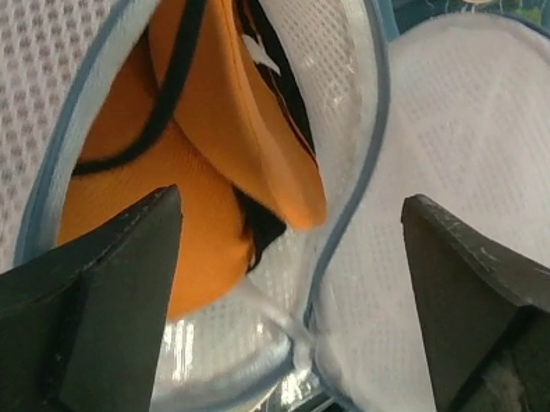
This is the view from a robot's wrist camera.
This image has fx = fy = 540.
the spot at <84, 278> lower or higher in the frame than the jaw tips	lower
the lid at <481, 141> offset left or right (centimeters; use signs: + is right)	+6
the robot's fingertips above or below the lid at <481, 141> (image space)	below
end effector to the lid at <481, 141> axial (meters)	0.03
